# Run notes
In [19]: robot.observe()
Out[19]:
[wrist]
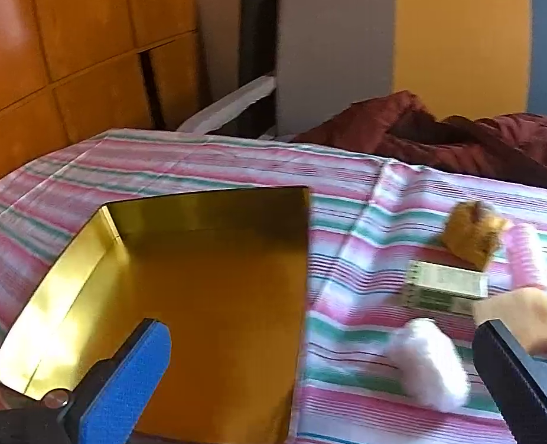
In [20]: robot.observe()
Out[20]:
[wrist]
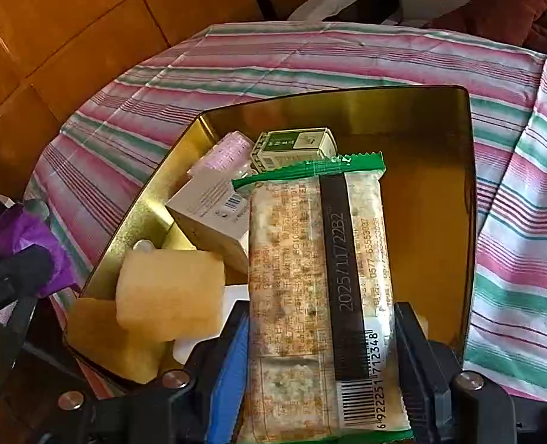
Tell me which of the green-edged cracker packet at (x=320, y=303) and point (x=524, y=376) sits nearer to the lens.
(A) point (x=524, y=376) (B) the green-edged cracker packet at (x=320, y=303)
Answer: B
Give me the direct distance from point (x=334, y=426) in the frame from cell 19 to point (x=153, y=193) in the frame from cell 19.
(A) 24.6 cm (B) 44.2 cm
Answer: B
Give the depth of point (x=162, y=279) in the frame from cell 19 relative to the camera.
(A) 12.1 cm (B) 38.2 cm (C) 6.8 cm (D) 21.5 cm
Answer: B
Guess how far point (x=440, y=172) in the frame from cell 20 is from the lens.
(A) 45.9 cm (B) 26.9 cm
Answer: B
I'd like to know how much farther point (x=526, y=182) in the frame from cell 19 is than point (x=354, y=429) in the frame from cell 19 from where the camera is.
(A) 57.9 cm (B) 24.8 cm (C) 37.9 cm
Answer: B
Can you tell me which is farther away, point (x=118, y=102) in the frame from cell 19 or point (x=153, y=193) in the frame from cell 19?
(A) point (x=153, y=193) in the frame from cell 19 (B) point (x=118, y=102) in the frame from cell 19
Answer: B
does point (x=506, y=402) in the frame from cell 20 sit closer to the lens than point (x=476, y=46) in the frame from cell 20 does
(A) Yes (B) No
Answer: A
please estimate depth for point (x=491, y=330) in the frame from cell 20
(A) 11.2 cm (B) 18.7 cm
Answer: B
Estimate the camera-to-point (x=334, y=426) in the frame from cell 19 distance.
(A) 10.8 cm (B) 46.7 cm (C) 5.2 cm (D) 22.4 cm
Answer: D
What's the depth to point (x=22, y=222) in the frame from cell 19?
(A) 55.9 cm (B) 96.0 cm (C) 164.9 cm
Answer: A
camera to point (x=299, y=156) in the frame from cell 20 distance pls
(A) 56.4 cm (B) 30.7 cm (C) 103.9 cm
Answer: B
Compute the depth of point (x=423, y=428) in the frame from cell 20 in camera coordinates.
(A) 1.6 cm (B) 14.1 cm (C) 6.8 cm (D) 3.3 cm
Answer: C
